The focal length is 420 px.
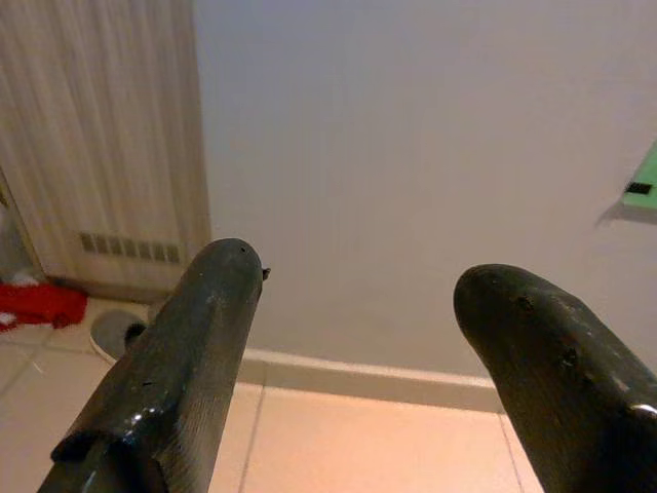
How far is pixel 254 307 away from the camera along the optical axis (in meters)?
0.10

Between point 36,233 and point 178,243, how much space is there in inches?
13.66

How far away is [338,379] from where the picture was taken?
94.5cm

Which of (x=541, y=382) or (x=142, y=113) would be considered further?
(x=142, y=113)

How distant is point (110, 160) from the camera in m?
0.87

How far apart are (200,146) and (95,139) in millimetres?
321

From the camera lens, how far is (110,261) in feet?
3.39

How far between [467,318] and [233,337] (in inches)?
2.11

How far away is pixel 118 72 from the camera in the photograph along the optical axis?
75.7 centimetres

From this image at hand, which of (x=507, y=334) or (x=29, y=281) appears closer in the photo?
(x=507, y=334)

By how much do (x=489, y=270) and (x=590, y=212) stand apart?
68.8 cm

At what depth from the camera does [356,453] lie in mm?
872

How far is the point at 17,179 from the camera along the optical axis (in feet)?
3.00

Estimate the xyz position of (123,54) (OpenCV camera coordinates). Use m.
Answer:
(-0.361, -0.332, 0.736)

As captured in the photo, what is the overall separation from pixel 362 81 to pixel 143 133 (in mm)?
481

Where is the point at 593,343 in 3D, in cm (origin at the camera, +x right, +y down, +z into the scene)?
(4.1, 1.5, 6.4)

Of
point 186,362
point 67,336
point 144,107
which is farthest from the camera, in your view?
point 67,336

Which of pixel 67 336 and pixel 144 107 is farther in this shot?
pixel 67 336

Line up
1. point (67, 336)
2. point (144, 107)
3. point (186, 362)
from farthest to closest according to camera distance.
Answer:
1. point (67, 336)
2. point (144, 107)
3. point (186, 362)

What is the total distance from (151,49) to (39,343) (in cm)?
74.9

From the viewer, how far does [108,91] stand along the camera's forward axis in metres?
0.78

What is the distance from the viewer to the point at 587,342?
0.07 m

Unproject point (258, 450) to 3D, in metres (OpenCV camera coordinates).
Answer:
(-0.145, 0.427, 0.864)
